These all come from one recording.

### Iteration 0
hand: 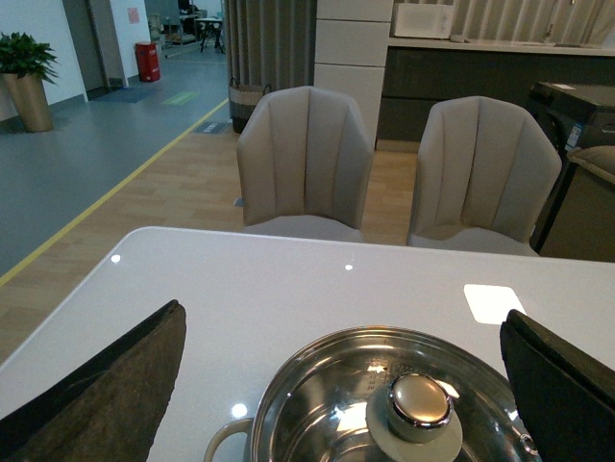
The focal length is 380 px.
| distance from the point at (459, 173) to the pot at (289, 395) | 3.9 feet |
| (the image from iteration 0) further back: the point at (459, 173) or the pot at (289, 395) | the point at (459, 173) |

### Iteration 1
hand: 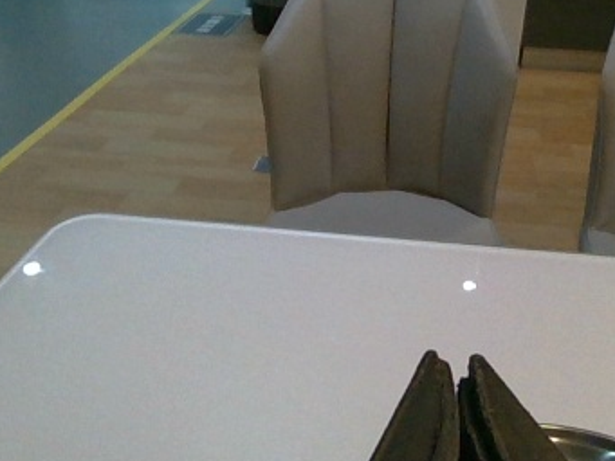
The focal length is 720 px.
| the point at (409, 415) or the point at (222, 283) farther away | the point at (222, 283) |

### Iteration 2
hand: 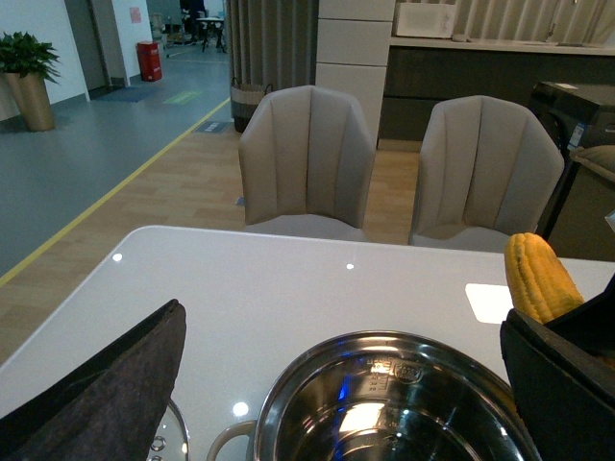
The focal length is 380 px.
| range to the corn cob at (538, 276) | 0.8 feet |
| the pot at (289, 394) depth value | 1.1 feet |
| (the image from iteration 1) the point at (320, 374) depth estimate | 2.0 feet |
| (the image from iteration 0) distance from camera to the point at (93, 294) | 2.1 feet |

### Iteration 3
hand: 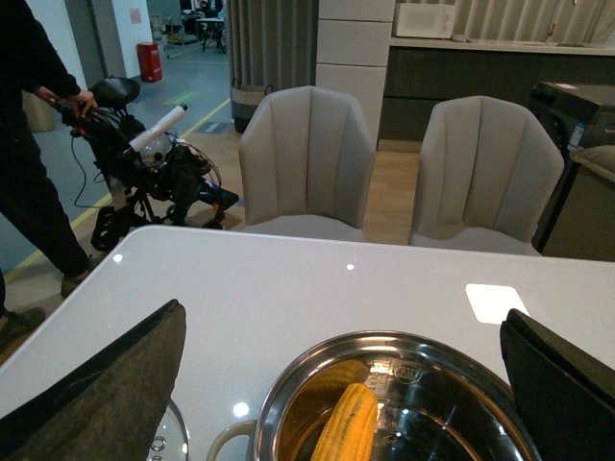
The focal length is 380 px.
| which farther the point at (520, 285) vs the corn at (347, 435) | the point at (520, 285) |
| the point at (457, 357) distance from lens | 1.2 feet |
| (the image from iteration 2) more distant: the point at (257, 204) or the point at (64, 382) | the point at (257, 204) |
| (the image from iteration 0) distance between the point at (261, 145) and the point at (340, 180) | 1.0 feet |
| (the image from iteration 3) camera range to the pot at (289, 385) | 1.1 feet |
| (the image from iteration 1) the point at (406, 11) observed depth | 4.3 feet |
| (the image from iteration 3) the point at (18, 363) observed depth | 1.7 feet |
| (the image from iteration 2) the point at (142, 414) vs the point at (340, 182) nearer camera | the point at (142, 414) |
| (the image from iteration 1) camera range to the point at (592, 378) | 2.0 feet |
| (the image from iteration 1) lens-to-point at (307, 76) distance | 4.5 feet |
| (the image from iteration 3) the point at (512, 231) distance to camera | 4.4 feet |
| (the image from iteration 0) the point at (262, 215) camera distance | 4.8 feet |
